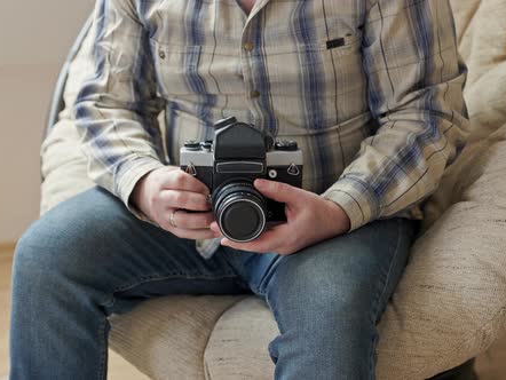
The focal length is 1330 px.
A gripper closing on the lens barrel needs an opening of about 0.06 metres.
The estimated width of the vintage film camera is 0.14 metres.
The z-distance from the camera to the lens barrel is 1.60 metres.
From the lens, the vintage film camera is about 1.63 metres away.
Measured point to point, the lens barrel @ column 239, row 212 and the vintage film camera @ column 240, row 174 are 0.06 metres apart.
